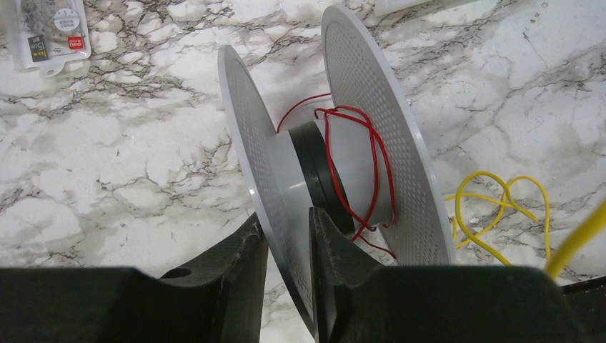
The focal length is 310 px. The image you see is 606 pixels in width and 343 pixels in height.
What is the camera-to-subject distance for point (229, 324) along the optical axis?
0.069m

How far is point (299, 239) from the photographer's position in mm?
157

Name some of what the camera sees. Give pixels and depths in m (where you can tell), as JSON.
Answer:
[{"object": "grey spool", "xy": [357, 93], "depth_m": 0.161}, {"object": "thin red cable", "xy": [371, 157]}]

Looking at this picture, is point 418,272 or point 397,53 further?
point 397,53

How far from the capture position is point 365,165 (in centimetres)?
16.3

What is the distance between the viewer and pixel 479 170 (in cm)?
30.5

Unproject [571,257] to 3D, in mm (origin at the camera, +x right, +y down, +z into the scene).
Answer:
(259, 80, 298)

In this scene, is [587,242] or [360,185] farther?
[587,242]

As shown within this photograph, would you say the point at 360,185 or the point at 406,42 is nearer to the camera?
the point at 360,185

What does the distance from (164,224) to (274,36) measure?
0.224 meters

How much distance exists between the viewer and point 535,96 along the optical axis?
0.303 meters

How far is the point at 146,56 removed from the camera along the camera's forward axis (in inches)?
12.54

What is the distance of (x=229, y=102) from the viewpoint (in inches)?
4.78

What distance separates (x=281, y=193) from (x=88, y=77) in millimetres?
291

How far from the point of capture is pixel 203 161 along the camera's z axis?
316 mm

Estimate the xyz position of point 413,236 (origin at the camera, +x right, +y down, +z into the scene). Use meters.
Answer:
(0.052, 0.030, 0.150)

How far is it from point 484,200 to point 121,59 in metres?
0.397

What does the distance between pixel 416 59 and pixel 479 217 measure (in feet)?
0.556
